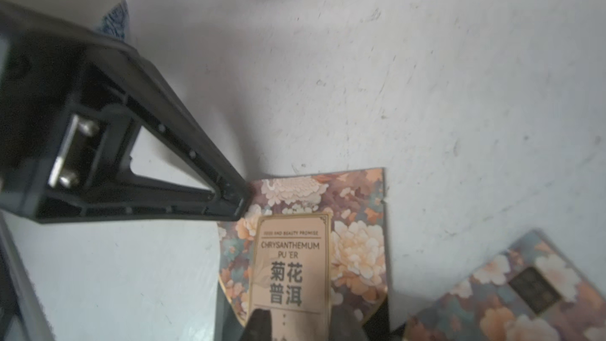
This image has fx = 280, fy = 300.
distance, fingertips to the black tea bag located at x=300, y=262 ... 2.2 cm
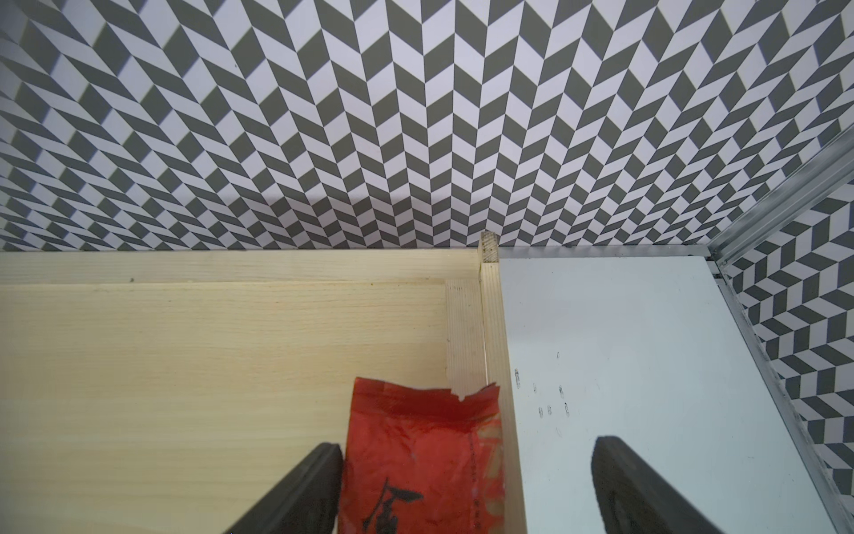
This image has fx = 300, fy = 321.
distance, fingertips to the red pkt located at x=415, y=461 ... 1.5 cm
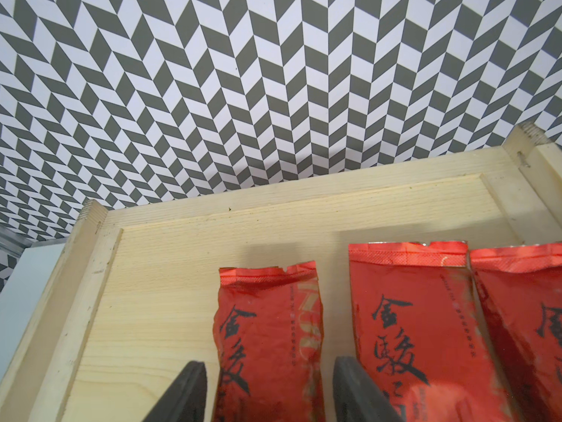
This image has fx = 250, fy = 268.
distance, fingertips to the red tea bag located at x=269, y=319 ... 1.7 cm
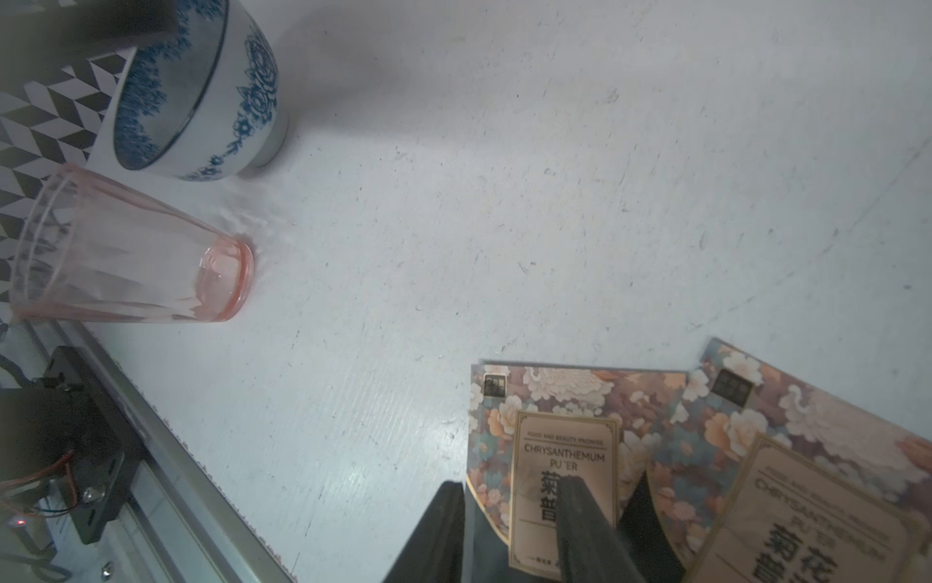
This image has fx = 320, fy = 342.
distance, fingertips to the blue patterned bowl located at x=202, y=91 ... 22.7 cm
